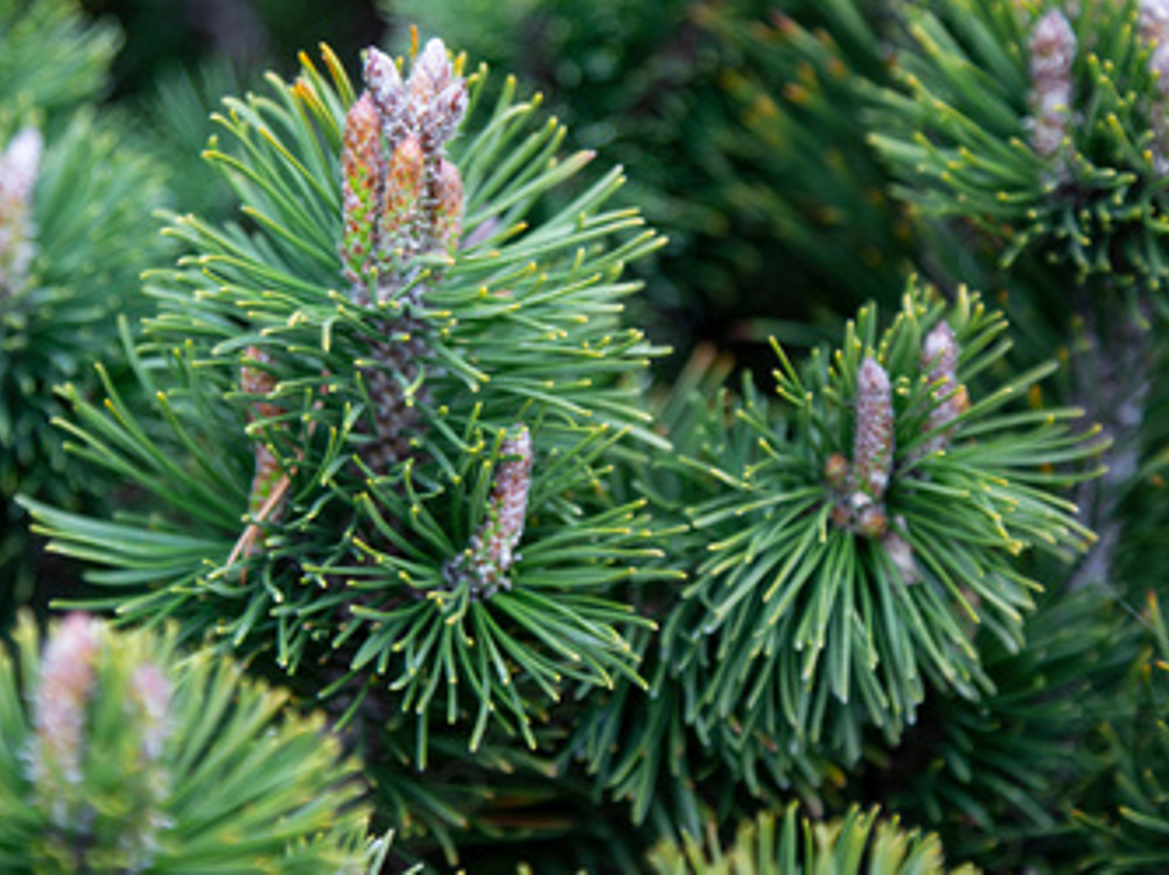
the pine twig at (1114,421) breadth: 0.012 metres
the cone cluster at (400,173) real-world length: 0.044 metres
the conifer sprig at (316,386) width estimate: 0.098 metres
